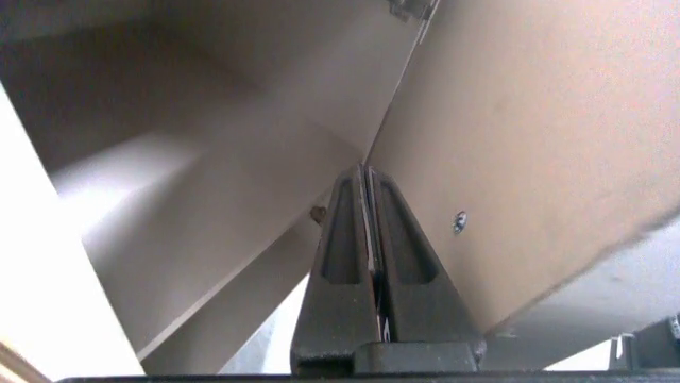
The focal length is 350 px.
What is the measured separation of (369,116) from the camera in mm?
480
